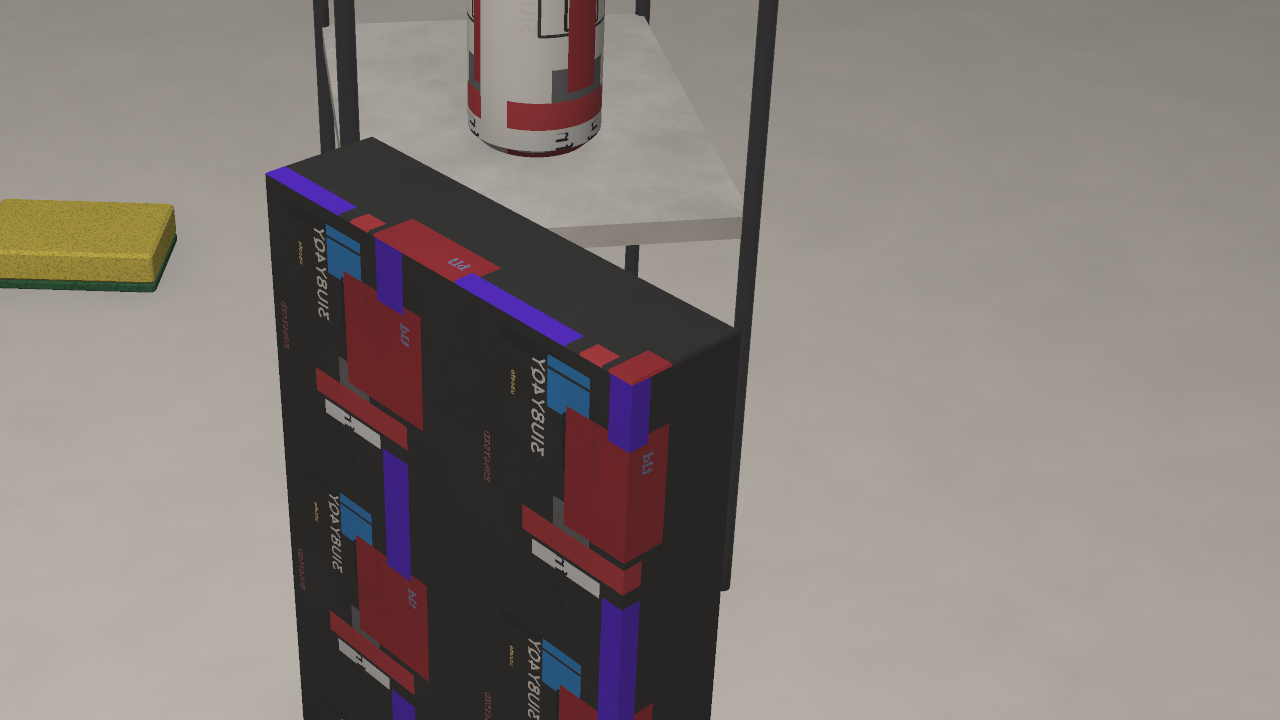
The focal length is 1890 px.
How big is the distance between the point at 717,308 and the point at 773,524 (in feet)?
0.745

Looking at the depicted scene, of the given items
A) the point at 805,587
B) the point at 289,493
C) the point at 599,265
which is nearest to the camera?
the point at 599,265

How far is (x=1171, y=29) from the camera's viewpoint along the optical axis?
1633 mm

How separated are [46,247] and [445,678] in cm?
55.0

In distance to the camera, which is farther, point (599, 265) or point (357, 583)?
point (357, 583)

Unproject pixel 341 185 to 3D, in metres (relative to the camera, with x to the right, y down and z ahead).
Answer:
(-0.110, -0.065, 0.699)

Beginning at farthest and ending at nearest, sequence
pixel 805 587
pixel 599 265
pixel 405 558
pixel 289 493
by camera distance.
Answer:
pixel 805 587 → pixel 289 493 → pixel 405 558 → pixel 599 265

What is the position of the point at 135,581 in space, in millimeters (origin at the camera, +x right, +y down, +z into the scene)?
(-250, 110, 936)

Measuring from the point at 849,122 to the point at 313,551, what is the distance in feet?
2.507

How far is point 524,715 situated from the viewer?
708 millimetres

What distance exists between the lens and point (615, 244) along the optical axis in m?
0.836

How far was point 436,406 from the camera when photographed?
67.7 cm

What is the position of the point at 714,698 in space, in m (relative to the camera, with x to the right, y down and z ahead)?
(0.035, 0.158, 0.880)

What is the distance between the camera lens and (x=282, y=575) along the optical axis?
94.5cm

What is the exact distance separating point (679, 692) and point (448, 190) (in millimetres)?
203

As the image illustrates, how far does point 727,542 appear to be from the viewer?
36.71 inches

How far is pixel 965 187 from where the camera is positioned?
135.2 centimetres

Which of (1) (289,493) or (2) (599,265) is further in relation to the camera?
(1) (289,493)

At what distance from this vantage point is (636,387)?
593mm

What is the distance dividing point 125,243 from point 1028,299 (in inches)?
22.52

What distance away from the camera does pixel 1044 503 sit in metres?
1.024

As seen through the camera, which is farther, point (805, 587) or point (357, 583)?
point (805, 587)

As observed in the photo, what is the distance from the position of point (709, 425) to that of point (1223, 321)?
2.200 feet
